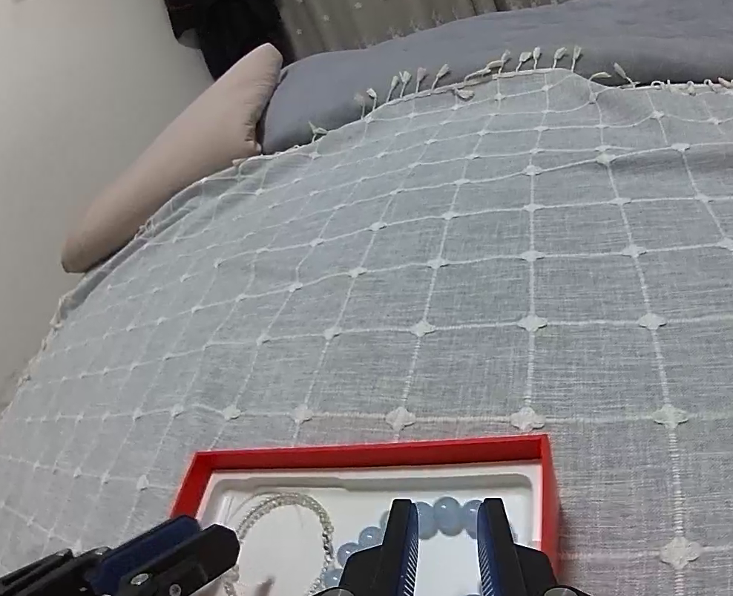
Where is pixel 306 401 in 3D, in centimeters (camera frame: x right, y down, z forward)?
(-4.0, 6.7, 29.4)

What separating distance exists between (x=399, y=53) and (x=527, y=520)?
2.995 feet

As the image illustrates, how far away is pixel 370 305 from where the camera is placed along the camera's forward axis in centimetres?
34.2

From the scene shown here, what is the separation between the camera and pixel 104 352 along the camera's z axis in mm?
545

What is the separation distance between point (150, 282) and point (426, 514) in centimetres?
59.6

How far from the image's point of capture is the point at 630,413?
0.625ft

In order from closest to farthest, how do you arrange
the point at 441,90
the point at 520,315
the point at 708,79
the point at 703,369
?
1. the point at 703,369
2. the point at 520,315
3. the point at 708,79
4. the point at 441,90

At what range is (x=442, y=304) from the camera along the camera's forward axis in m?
0.310

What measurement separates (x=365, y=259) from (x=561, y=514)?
27.5cm

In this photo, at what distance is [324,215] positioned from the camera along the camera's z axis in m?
0.515

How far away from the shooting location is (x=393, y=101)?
2.352ft

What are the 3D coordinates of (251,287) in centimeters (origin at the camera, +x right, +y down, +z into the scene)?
(-11.6, -1.4, 45.6)

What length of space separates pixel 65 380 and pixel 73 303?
27.8 centimetres

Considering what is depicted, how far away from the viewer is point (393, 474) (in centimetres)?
17.7

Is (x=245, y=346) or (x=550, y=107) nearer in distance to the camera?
(x=245, y=346)

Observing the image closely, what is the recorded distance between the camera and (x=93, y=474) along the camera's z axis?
0.358 meters

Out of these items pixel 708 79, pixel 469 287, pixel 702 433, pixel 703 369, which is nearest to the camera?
pixel 702 433

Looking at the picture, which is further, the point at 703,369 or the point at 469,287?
the point at 469,287

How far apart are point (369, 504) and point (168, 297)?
0.469 meters

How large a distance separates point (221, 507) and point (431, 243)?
256mm

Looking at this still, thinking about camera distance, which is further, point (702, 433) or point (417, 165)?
point (417, 165)

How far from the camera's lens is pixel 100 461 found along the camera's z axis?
1.204ft

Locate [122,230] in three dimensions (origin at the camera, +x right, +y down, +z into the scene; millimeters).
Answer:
(-523, -168, 881)
